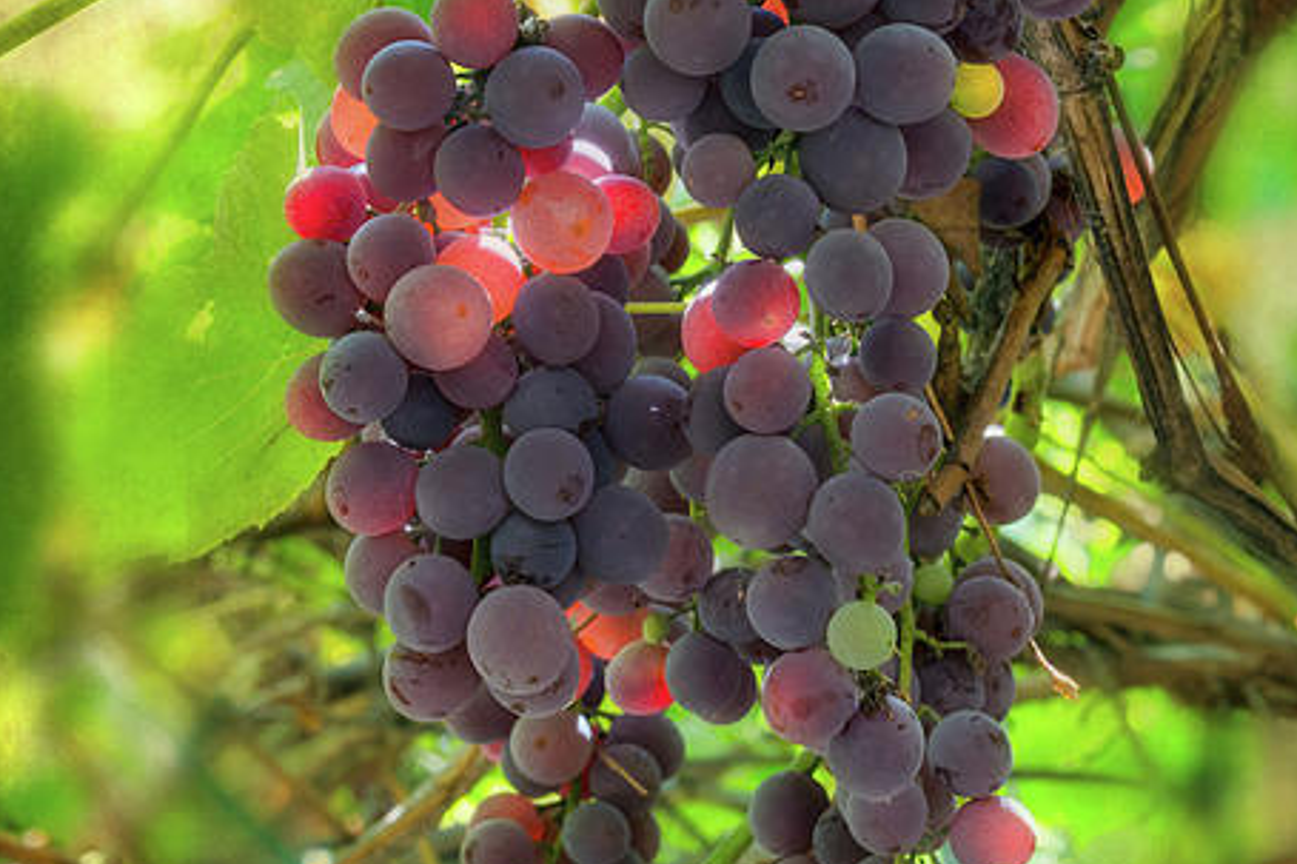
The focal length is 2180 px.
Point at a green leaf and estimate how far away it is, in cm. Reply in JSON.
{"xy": [195, 357], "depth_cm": 28.3}
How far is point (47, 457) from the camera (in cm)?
29.2
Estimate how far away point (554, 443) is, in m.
0.247
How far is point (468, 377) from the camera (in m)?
0.251
